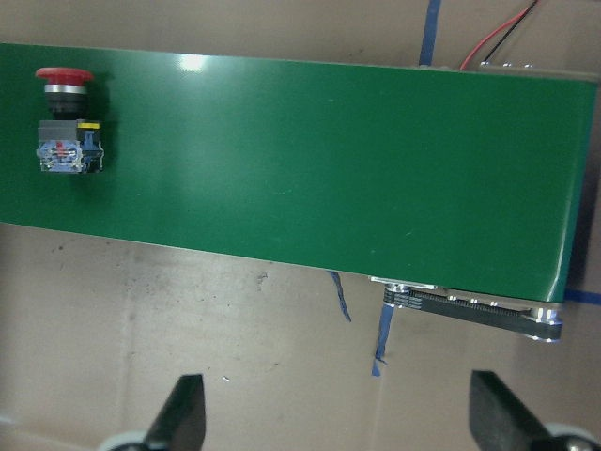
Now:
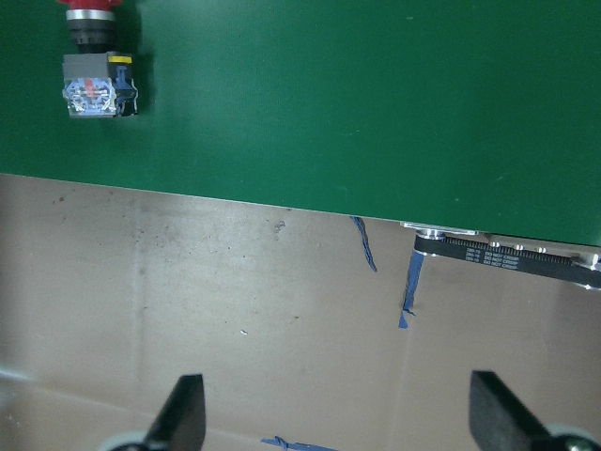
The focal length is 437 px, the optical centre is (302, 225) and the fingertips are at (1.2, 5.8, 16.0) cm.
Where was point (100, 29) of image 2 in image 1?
[73, 100]
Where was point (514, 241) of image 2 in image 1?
[469, 295]
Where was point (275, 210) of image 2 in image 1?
[258, 263]
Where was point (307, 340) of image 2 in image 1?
[285, 387]
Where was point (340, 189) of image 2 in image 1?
[318, 245]
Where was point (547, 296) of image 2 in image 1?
[505, 347]
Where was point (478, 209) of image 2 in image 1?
[440, 265]
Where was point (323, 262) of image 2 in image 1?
[302, 312]
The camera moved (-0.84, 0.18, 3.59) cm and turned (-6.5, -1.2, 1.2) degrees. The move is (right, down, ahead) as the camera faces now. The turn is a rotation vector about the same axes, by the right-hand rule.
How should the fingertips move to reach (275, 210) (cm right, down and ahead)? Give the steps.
Match in image 1: (258, 263)
Lens distortion: small
Corrected for the turn = (258, 263) rotated by (6.5, 1.2, -1.2) degrees = (268, 214)
Disparity in x = 268 - 275 = -7 px, too small to triangulate
Depth by eye ≈ 37.5 cm
Right of the camera = (x - centre x) * depth / focal length = (275 - 302) * 37.5 / 437 = -2.3 cm
Down from the camera = (y - centre y) * depth / focal length = (210 - 225) * 37.5 / 437 = -1.3 cm
Offset = (right, down, depth) - fingertips = (-2.3, -1.3, 37.5) - (1.2, 5.8, 16.0) = (-3.5, -7.1, 21.5) cm
Between the fingers? no
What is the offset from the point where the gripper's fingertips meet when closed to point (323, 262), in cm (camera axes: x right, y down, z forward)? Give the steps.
Match in image 1: (302, 312)
Lens distortion: small
Corrected for the turn = (302, 312) rotated by (6.5, 1.2, -1.2) degrees = (312, 261)
Disparity in x = 312 - 323 = -11 px
Pixels from centre = 312 - 302 = 10 px
Depth = (focal length * move right - pixels from centre * move ahead) / disparity = (437 * (-0.84) - 10 * 3.59) / (-11) = (-367.08 - 35.9) / (-11) = -402.98 / (-11) = 36.6 cm
Right of the camera = (x - centre x) * depth / focal length = (323 - 302) * 36.6 / 437 = 1.8 cm
Down from the camera = (y - centre y) * depth / focal length = (262 - 225) * 36.6 / 437 = 3.1 cm
Offset = (right, down, depth) - fingertips = (1.8, 3.1, 36.6) - (1.2, 5.8, 16.0) = (0.6, -2.7, 20.6) cm
Between the fingers? no
